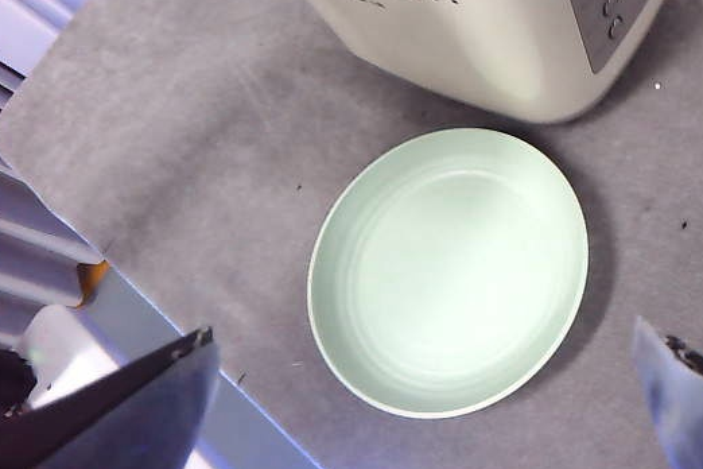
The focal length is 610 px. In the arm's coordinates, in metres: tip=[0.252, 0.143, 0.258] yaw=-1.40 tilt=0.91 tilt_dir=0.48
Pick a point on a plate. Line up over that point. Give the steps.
Plate: at (449, 268)
Where the gripper would land: (590, 464)
Error right in the image ≈ -0.079 m
Error up in the image ≈ 0.126 m
Image right, in the arm's axes = (cos(yaw), sin(yaw)) = (cos(-1.40), sin(-1.40)) = (0.170, -0.985)
Image up, in the arm's axes = (-sin(yaw), cos(yaw)) = (0.985, 0.170)
Move = error right × image right + error up × image up = -0.079 × (0.170, -0.985) + 0.126 × (0.985, 0.170) = (0.111, 0.099) m
Target = tip + move = (0.252, 0.143) + (0.111, 0.099) = (0.363, 0.242) m
Distance to move = √(0.111² + 0.099²) = 0.149 m
Lined up before the move (within 0.02 m)? 0.149 ≥ 0.02, so no
